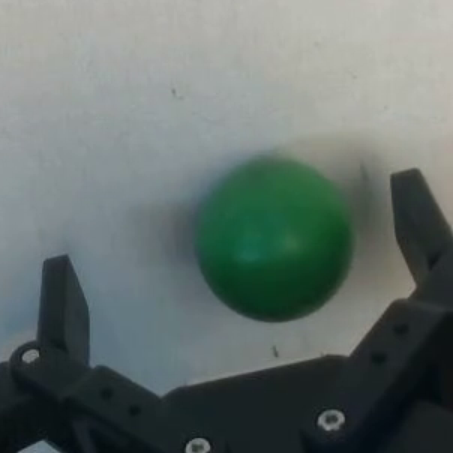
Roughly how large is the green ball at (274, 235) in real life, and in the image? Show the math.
True size: about 4.3 cm
Opposite edges: (274, 158), (274, 320)
Apparent size = 320 - 158 = 162 px
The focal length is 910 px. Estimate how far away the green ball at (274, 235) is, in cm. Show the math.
Distance = focal length * true size / apparent size = 910 * 4.3 / 162 = 24.2 cm
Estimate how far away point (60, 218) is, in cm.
27.5
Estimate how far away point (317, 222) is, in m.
0.23
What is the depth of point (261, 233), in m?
0.23
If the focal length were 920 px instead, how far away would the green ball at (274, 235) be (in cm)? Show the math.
Distance = focal length * true size / apparent size = 920 * 4.3 / 162 = 24.4 cm
